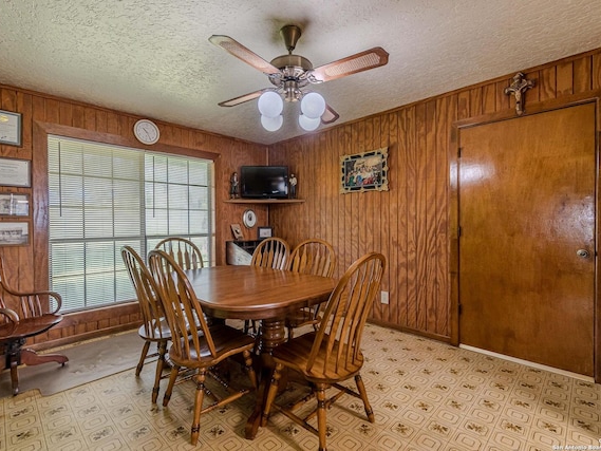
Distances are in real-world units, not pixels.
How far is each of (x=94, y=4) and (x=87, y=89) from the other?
4.19ft

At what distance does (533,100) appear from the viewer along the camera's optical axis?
235 centimetres

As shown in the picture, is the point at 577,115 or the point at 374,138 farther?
the point at 374,138

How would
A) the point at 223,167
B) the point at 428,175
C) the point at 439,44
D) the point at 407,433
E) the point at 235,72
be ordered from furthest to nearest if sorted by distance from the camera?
the point at 223,167, the point at 428,175, the point at 235,72, the point at 439,44, the point at 407,433

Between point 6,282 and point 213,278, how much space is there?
1798 millimetres

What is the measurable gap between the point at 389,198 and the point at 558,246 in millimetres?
1476

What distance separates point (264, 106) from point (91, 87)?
1853mm

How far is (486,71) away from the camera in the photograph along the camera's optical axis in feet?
7.85

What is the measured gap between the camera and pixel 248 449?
1.58 metres

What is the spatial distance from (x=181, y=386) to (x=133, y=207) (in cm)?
215

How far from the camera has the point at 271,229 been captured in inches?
182

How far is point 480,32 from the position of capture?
1905mm

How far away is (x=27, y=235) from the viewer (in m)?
2.75

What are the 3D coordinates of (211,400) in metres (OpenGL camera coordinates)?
(-0.58, -1.14, -2.00)

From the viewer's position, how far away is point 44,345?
2.83m

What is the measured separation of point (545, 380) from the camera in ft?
7.15

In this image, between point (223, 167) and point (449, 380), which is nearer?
point (449, 380)

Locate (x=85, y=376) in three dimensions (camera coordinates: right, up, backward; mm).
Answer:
(-1630, -1144, -2346)

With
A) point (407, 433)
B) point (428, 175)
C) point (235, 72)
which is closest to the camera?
point (407, 433)

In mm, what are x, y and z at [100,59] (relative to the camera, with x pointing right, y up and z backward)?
(-1427, 1188, -2215)

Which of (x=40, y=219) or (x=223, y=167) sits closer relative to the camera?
(x=40, y=219)

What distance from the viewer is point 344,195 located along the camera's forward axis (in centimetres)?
369

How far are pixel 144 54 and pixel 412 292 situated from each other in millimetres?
3046
